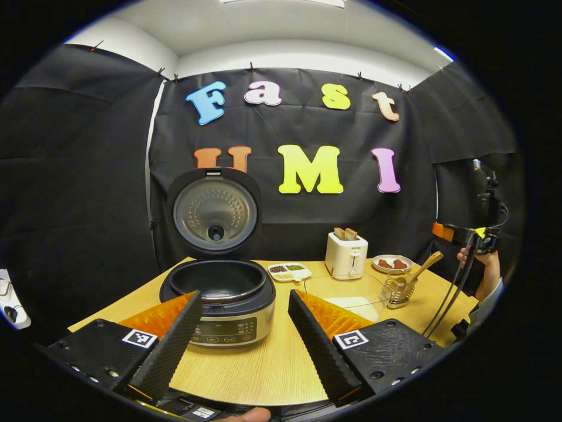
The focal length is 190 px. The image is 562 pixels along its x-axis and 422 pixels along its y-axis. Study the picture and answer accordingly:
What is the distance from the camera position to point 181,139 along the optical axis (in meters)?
0.892

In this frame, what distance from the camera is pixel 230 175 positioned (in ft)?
1.265

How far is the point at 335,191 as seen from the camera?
94.5cm

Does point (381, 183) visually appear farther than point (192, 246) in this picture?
Yes

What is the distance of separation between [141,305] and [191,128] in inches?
40.45

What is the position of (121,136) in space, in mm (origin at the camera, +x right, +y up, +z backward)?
(-812, 455, -633)

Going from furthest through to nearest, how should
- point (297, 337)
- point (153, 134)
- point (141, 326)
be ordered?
point (153, 134), point (297, 337), point (141, 326)

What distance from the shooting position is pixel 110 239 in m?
0.621

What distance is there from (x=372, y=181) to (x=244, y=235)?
32.09 inches

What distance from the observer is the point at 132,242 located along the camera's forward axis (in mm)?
748

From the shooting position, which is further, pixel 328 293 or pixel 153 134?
pixel 153 134

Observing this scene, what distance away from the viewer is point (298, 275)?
648 mm

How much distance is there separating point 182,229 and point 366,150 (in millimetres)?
1013

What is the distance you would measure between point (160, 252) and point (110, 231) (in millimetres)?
348

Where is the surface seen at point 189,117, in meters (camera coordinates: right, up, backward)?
(-0.521, 0.644, -0.891)

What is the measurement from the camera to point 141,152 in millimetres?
779

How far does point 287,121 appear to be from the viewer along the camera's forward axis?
924mm

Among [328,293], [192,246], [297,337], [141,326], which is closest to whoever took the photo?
[141,326]

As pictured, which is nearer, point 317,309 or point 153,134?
point 317,309

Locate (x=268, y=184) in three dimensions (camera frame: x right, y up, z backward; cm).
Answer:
(-5.9, 14.9, -93.1)

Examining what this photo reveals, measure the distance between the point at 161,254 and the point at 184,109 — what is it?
102.2 cm

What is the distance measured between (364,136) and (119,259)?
5.072 ft

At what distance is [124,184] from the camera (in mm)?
703
